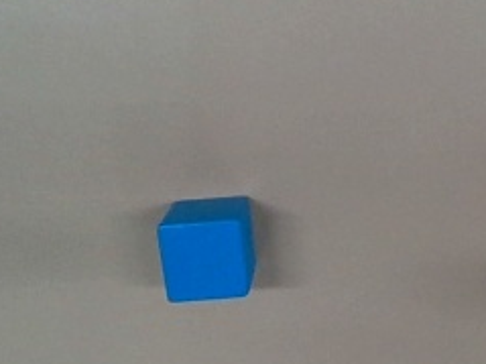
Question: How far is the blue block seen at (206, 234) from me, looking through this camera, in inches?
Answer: 18.0 inches

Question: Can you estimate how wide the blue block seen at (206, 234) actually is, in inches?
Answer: 2.1 inches

